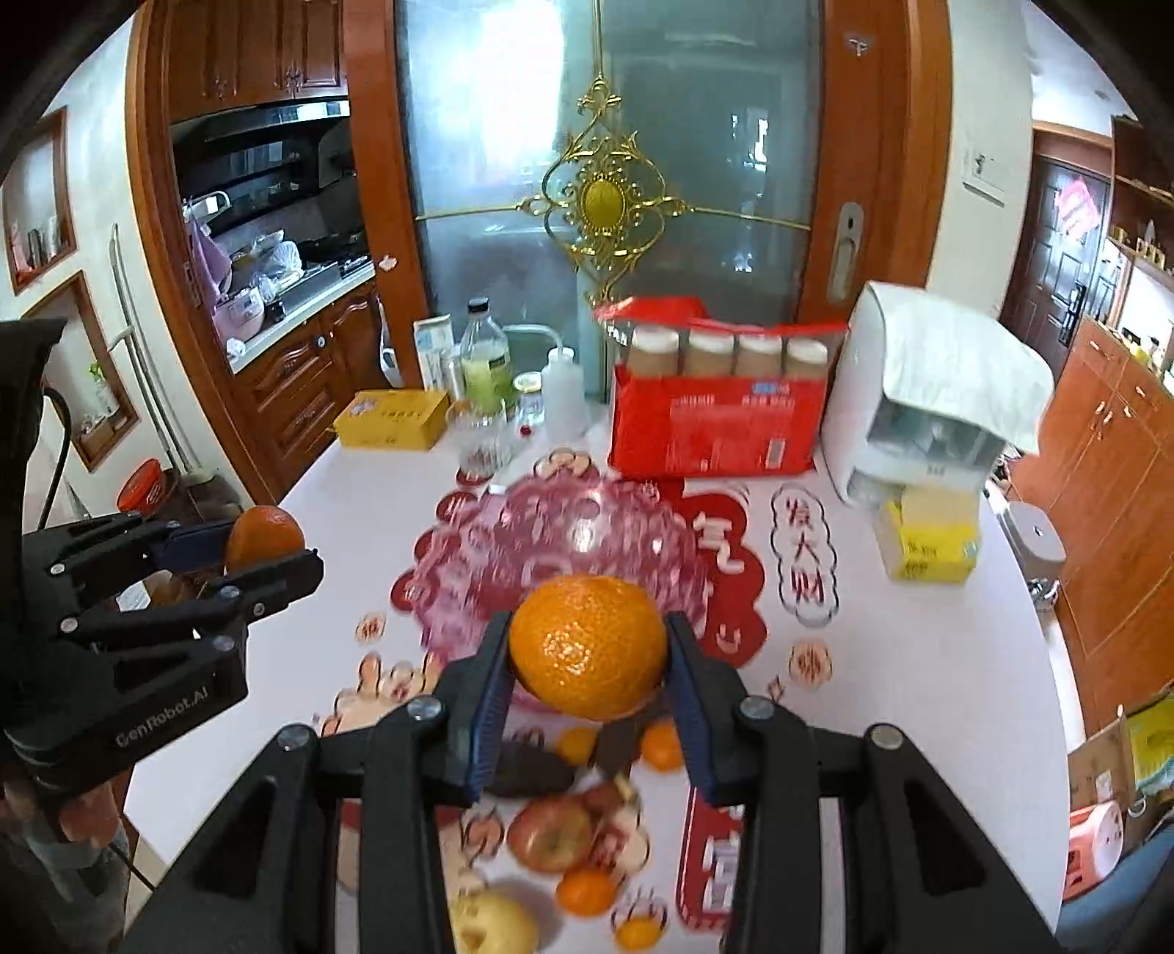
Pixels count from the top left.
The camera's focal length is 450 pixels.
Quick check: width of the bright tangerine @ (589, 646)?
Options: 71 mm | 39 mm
39 mm
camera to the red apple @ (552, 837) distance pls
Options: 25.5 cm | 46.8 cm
25.5 cm
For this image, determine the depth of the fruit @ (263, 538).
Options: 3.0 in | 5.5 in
5.5 in
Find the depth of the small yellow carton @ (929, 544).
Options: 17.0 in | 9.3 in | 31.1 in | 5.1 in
17.0 in
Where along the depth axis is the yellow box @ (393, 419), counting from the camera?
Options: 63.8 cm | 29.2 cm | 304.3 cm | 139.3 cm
63.8 cm
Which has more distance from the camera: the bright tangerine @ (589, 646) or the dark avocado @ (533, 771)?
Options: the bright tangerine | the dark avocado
the dark avocado
